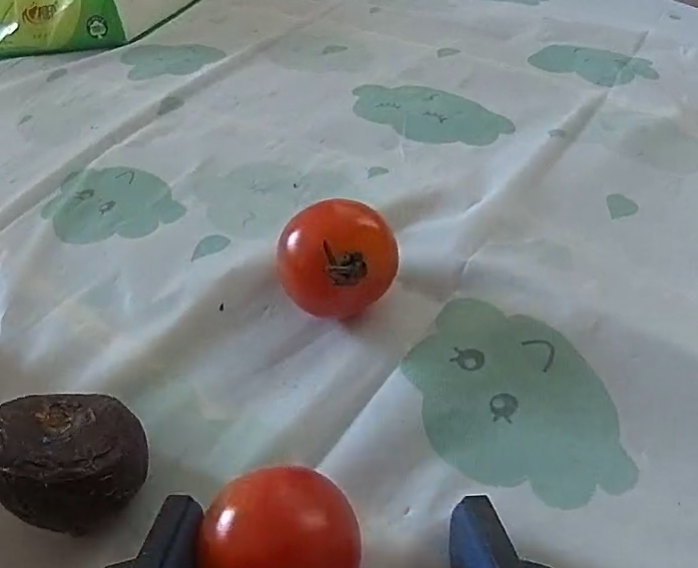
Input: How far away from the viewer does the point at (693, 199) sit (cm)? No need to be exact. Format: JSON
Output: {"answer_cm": 20}
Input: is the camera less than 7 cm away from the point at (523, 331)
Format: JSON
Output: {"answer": false}
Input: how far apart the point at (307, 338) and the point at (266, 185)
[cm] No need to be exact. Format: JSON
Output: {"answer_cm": 7}
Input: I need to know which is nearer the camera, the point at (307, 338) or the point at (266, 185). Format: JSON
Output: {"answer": "point at (307, 338)"}
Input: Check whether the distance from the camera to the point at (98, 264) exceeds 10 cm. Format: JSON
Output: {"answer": true}
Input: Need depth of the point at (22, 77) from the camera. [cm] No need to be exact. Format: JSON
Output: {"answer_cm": 34}
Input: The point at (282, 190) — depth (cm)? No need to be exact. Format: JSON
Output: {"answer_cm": 21}
